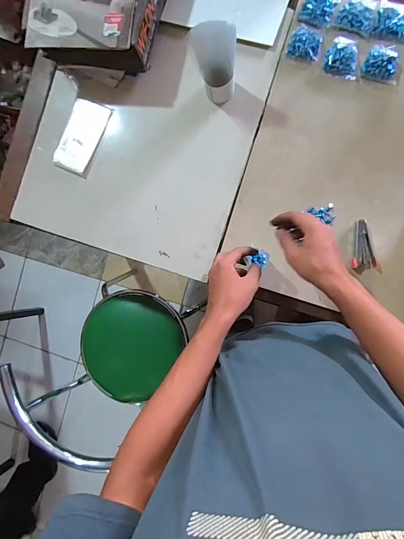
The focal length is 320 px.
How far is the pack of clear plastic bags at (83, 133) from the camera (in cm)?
70.1
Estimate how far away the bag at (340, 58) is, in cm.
61.3
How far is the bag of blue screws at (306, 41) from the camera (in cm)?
63.0
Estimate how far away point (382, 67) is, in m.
0.59
